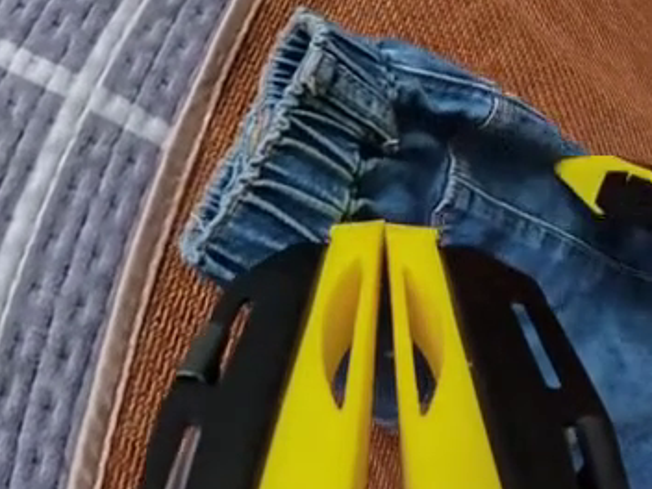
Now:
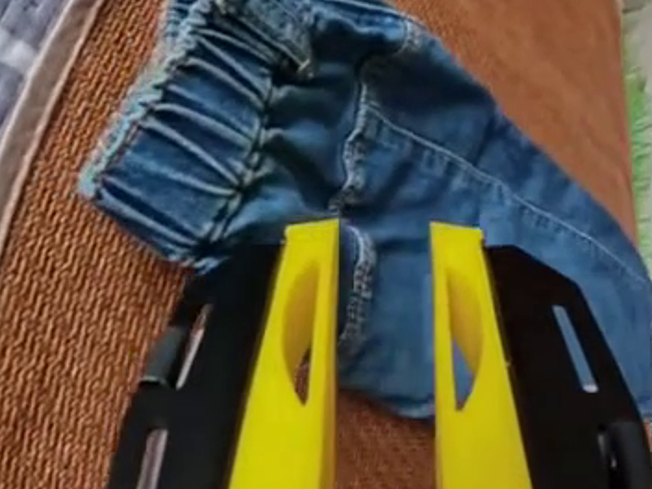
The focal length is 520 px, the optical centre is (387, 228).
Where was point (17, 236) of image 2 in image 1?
[161, 288]
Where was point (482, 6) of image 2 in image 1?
[580, 44]
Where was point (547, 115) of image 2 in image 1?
[647, 148]
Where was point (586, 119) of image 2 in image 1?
out of view
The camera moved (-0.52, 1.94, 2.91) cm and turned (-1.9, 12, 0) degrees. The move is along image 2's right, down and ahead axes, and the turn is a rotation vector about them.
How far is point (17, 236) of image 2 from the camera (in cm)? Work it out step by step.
Match in image 1: (161, 288)
Lens distortion: too large to triangulate
Depth ≈ 18.9 cm
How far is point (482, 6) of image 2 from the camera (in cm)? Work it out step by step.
Match in image 1: (580, 44)
Lens distortion: too large to triangulate
Depth ≈ 54.0 cm
